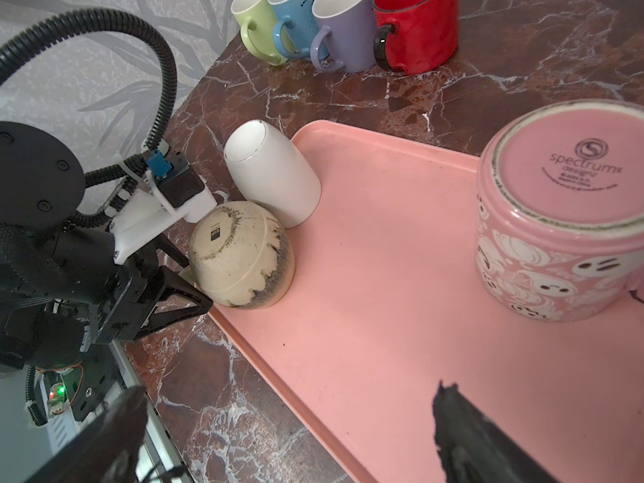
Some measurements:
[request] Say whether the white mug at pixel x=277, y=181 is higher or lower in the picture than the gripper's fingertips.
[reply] Higher.
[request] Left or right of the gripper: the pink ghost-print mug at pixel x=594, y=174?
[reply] Right.
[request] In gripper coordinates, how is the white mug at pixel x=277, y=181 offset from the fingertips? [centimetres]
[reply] 1cm left, then 2cm down, then 24cm forward.
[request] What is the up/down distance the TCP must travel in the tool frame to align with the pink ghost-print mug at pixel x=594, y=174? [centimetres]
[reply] 4cm up.
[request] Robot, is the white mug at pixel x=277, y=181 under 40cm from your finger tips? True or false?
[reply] True.
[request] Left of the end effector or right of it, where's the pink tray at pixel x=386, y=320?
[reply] Right.
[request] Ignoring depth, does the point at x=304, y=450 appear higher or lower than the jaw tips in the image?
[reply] Lower.
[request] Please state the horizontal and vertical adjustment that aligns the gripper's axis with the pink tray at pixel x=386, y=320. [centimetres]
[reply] 8cm right, then 11cm down.
